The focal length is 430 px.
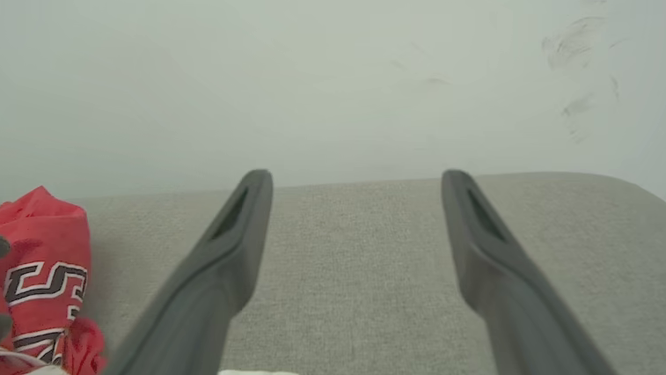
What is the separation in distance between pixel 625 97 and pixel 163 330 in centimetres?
68.9

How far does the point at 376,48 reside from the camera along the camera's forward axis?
0.558 metres

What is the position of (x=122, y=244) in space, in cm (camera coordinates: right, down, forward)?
(-18.3, 4.9, 38.6)

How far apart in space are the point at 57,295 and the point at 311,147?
16.04 inches

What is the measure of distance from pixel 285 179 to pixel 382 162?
147mm

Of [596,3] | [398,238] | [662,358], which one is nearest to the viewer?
[662,358]

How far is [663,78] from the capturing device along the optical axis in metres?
0.563

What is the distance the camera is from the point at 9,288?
25.1 centimetres

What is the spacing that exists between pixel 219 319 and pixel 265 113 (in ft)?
1.790

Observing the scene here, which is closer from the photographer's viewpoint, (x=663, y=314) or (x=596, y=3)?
(x=663, y=314)

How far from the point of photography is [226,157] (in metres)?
0.638

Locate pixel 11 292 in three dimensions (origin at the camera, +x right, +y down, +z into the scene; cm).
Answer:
(-18.1, 5.9, 25.0)

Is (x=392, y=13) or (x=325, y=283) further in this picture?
(x=392, y=13)

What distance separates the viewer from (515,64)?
1.840 ft

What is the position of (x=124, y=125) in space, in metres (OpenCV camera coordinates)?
(-0.297, -0.089, 0.618)

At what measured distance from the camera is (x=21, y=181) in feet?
2.186

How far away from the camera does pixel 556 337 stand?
64 mm

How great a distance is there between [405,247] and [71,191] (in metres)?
0.559

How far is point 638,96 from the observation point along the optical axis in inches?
22.66

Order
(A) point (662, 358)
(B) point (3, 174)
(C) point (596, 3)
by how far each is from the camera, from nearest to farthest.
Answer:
(A) point (662, 358) < (C) point (596, 3) < (B) point (3, 174)

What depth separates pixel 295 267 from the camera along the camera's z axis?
0.338 meters

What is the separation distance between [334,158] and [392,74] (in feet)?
0.491

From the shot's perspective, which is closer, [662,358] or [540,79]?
[662,358]
